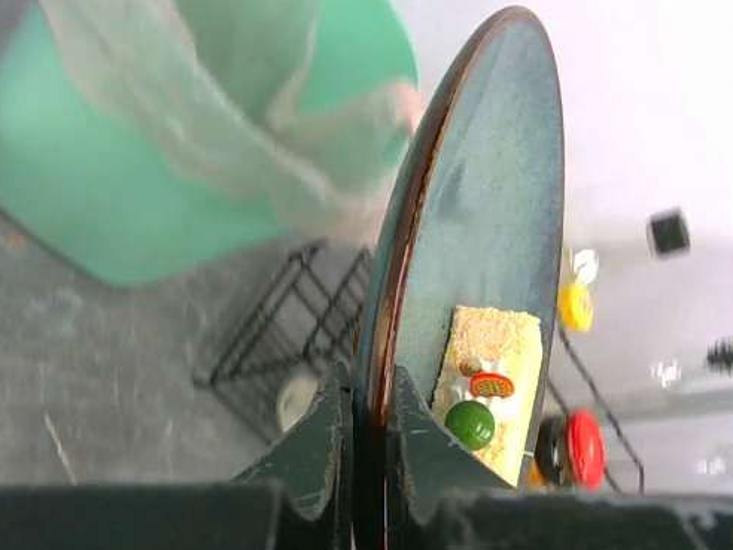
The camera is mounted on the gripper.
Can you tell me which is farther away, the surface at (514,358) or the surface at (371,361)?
The surface at (514,358).
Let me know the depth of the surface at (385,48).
457 millimeters.
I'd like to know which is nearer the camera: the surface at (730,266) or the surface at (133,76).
The surface at (133,76).
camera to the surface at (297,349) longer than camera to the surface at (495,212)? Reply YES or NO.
YES.
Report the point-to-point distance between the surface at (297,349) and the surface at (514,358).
474 millimeters.
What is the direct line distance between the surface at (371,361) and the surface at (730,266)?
751 millimeters.
